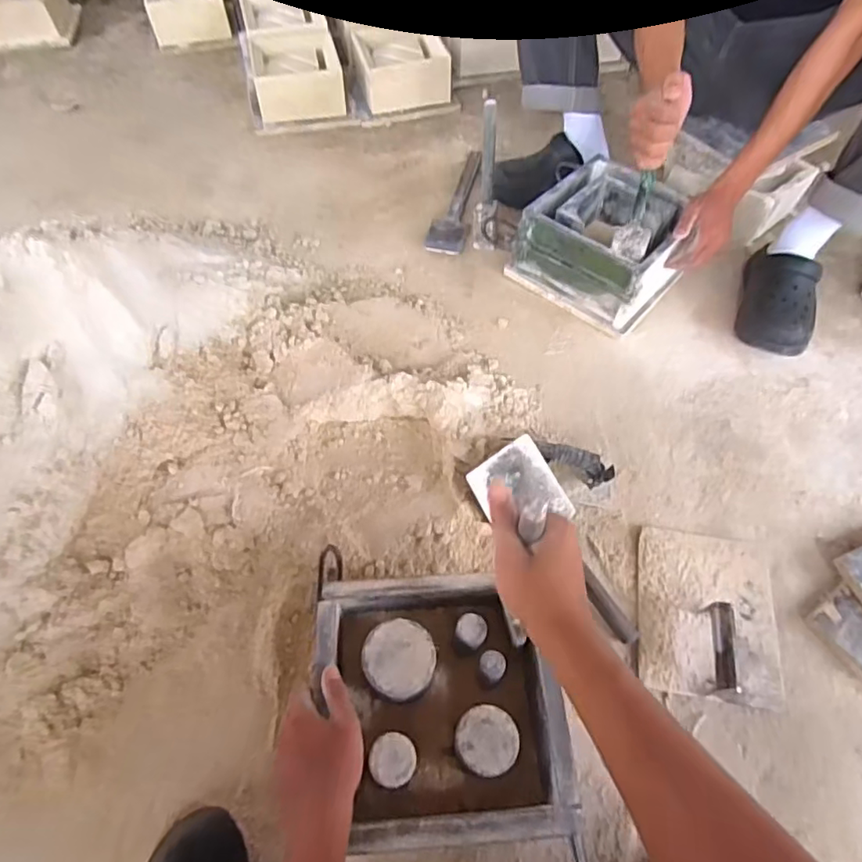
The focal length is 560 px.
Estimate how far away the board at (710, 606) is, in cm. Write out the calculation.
Opposite edges: (710, 536), (710, 698)
True size across the view ≈ 20.2 cm
Apparent size = 698 - 536 = 162 px
Depth = focal length * true size / apparent size = 560 * 20.2 / 162 = 69.8 cm
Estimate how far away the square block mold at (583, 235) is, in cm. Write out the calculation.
Opposite edges: (532, 202), (675, 282)
True size across the view ≈ 28.6 cm
Apparent size = sqrt((675 - 532)^2 + (282 - 202)^2) = 164 px
Depth = focal length * true size / apparent size = 560 * 28.6 / 164 = 97.7 cm
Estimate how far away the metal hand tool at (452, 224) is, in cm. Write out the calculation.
Opposite edges: (471, 151), (445, 254)
True size across the view ≈ 22.1 cm
Apparent size = sqrt((471 - 445)^2 + (254 - 151)^2) = 106 px
Depth = focal length * true size / apparent size = 560 * 22.1 / 106 = 116.8 cm
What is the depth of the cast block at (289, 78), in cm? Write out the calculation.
Opposite edges: (249, 75), (343, 75)
True size across the view ≈ 23.1 cm
Apparent size = 343 - 249 = 94 px
Depth = focal length * true size / apparent size = 560 * 23.1 / 94 = 137.6 cm
